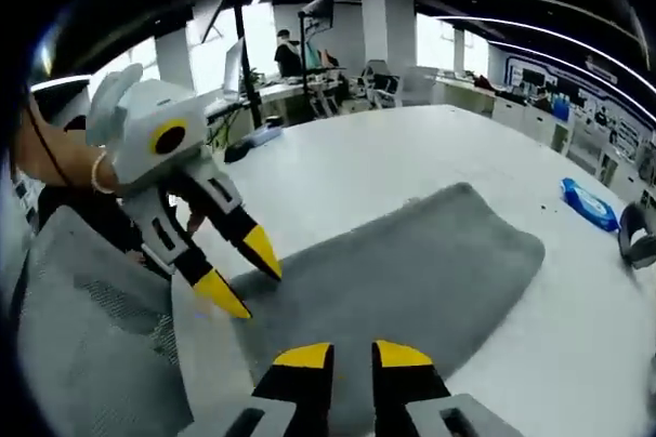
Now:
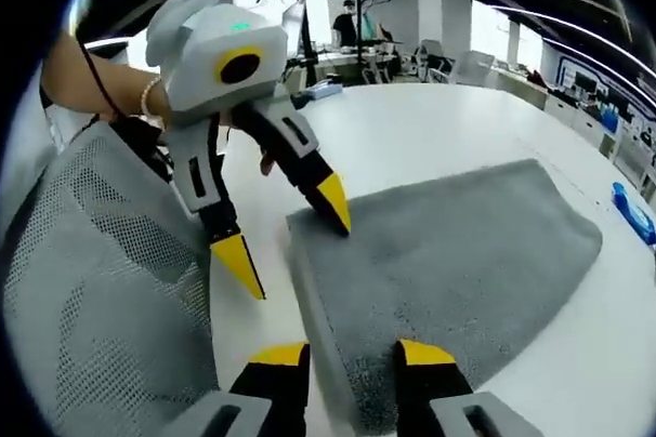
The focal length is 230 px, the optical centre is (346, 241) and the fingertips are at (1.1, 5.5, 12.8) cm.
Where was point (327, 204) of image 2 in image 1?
[256, 256]
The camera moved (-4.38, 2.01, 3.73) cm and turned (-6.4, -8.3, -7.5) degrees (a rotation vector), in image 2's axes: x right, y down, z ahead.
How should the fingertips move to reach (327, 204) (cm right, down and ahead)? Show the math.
In image 1: (256, 256)
Lens distortion: too large to triangulate
Depth ≈ 17.0 cm
Right of the camera = (x - centre x) · depth / focal length = (327 - 346) · 17.0 / 230 = -1.4 cm
Down from the camera = (y - centre y) · depth / focal length = (204 - 241) · 17.0 / 230 = -2.7 cm
Offset = (right, down, depth) - fingertips = (-1.4, -2.7, 17.0) - (1.1, 5.5, 12.8) = (-2.5, -8.2, 4.2) cm
Between the fingers? no
